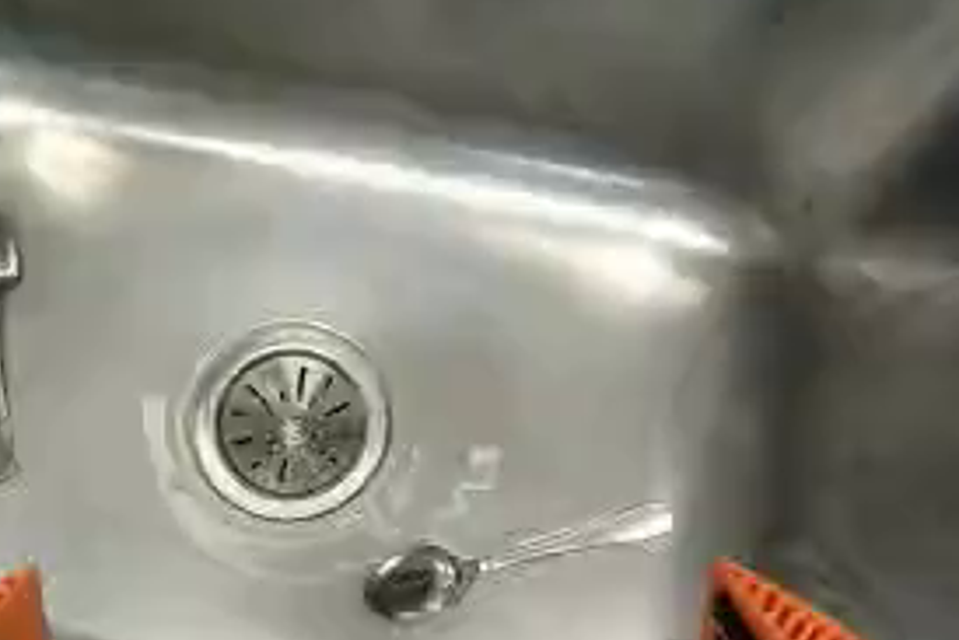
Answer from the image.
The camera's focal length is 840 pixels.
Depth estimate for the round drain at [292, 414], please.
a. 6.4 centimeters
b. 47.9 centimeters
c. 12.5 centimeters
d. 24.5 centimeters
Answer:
b.
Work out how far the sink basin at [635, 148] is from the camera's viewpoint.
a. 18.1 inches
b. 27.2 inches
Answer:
a.
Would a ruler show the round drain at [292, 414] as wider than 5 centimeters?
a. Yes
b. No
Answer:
a.
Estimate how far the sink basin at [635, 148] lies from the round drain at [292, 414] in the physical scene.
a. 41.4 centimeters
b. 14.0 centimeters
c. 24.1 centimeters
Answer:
c.
